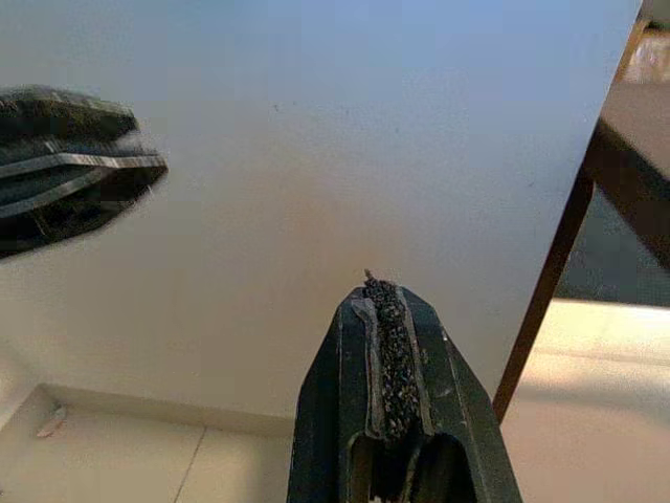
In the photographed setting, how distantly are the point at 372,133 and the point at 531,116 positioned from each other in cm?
15.0

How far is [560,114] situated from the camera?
39.2 cm

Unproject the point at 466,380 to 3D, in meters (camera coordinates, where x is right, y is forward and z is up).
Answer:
(0.023, 0.075, -0.024)

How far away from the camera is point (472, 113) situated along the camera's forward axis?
402 mm

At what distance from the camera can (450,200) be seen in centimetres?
46.3

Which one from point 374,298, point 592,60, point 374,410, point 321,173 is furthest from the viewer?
point 321,173

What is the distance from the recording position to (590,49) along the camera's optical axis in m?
0.356

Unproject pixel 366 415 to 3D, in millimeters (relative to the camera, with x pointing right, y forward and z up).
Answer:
(5, 67, -26)

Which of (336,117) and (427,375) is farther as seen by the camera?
(336,117)

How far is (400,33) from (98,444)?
940 mm

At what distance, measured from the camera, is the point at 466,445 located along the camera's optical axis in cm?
6.3

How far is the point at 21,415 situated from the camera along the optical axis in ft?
2.832

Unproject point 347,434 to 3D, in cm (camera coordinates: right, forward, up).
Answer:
(0.2, 6.4, -2.8)

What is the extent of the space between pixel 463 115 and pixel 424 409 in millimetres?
385

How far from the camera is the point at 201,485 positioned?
0.804 metres

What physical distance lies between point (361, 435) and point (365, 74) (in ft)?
1.253

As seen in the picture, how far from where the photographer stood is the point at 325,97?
41.4 cm

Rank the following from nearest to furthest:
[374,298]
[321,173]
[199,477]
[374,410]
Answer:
1. [374,410]
2. [374,298]
3. [321,173]
4. [199,477]

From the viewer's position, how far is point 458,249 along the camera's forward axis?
501 mm

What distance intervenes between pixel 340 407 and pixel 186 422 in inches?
36.82

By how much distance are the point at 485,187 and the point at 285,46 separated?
0.801ft

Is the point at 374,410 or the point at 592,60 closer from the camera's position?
the point at 374,410
